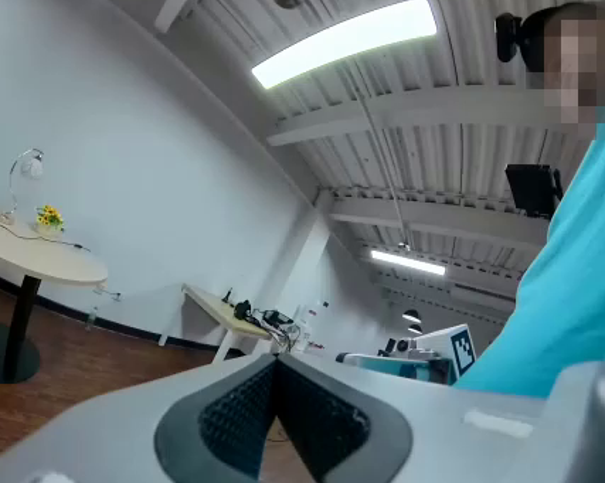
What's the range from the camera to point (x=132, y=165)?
Close to 158 centimeters.
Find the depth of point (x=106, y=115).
Somewhere near 132 centimeters.
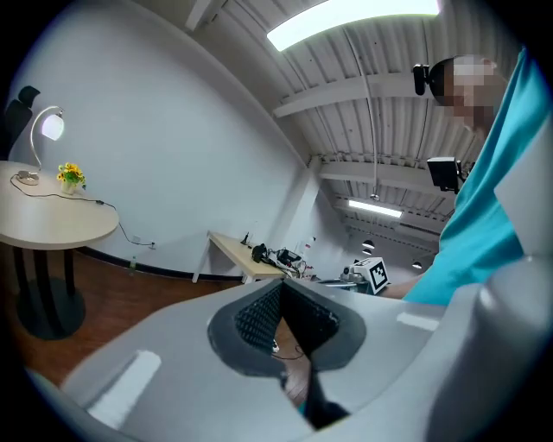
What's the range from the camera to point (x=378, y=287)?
Close to 24 centimeters.
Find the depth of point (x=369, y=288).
Somewhere near 24 centimeters.
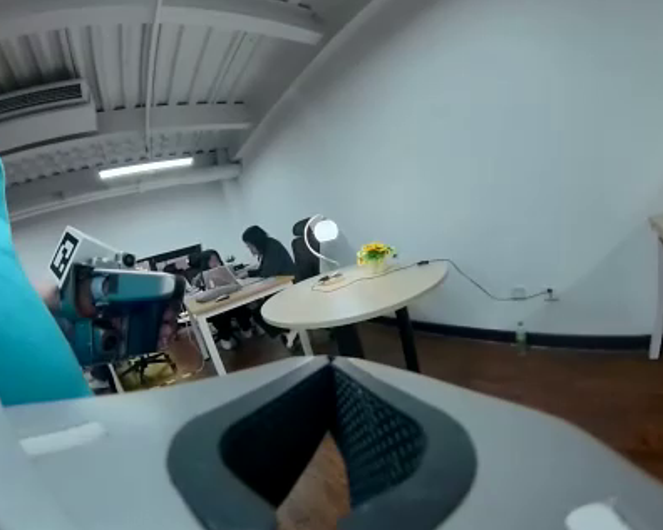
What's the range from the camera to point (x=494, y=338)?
Close to 162 centimeters.
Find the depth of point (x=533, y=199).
Somewhere near 121 centimeters.
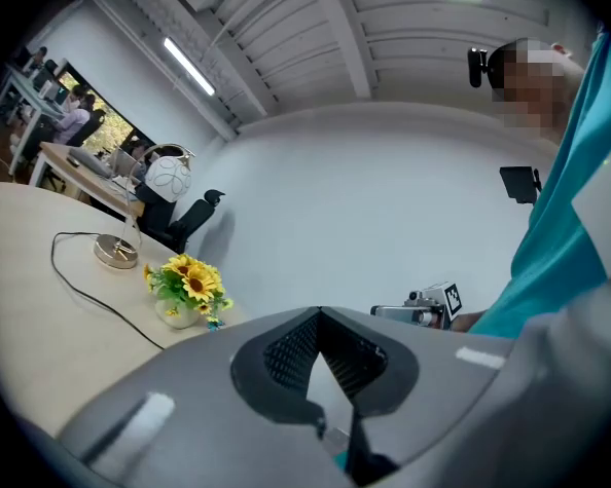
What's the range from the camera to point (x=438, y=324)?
Close to 23 centimeters.
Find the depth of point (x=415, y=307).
Somewhere near 26 centimeters.
